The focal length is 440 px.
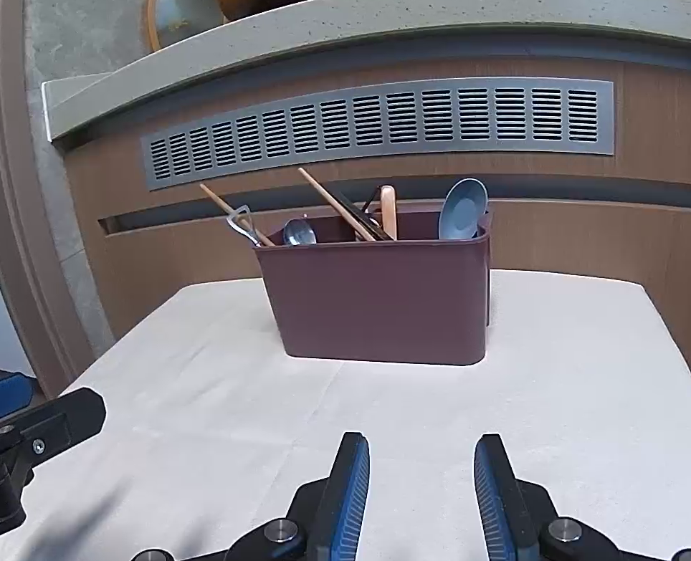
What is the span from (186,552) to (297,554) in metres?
0.192

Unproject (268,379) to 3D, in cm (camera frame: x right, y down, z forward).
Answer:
(-6.6, 8.2, 36.3)

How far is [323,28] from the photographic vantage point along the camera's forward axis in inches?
16.27

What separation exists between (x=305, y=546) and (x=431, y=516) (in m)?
0.164

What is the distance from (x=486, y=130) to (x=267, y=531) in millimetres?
435

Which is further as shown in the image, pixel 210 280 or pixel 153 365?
pixel 210 280

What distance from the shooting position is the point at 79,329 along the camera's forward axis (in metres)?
0.671

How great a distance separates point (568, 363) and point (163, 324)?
0.446 m

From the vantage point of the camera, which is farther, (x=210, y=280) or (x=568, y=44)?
(x=210, y=280)

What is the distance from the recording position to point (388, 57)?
0.430m

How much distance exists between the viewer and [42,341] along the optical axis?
0.629 m

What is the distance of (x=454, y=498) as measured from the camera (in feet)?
0.711

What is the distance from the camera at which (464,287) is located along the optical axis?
30.7 centimetres

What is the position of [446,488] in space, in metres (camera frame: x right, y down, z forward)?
(0.055, 0.118, 0.224)

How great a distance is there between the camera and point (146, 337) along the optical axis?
48.5 centimetres

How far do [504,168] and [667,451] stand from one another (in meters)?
0.322

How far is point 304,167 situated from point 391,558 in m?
0.425

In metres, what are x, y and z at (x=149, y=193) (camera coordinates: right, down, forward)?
(-0.291, -0.133, 0.598)

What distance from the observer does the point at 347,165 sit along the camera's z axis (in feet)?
1.610

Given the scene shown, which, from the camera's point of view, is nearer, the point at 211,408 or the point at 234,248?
the point at 211,408

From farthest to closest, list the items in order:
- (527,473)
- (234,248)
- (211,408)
1. (234,248)
2. (211,408)
3. (527,473)

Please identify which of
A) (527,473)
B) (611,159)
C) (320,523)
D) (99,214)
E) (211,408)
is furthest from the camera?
(99,214)

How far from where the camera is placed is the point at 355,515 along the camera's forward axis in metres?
0.091
